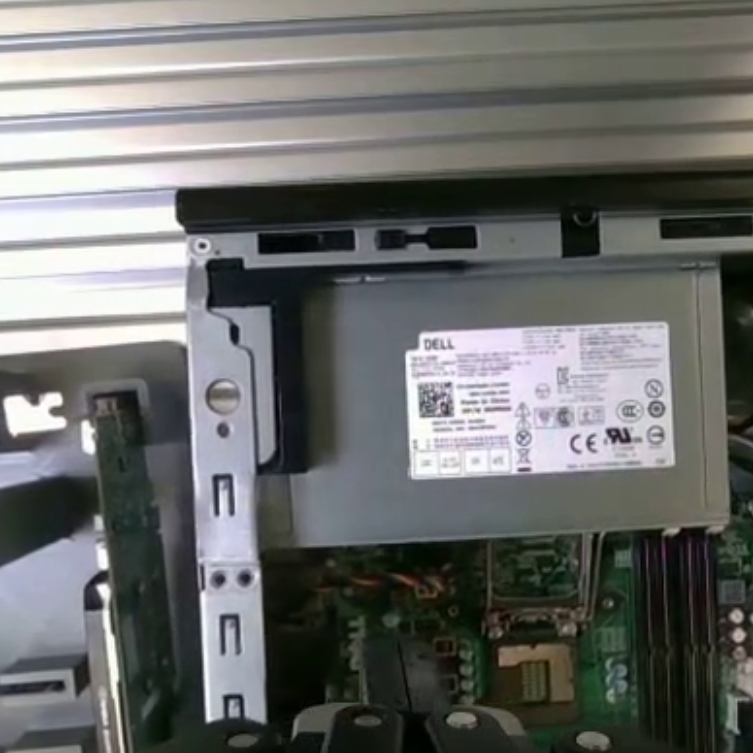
Operator: A tray lid slides in from the camera's right side. Which is hidden last: the labelled power supply at (x=499, y=458) or the ram at (x=121, y=538)?
Robot: The ram
Operator: If the image's left-right axis were reversed, which side of the labelled power supply at (x=499, y=458) would the ram at (x=121, y=538) be on: right or left?
Robot: Right
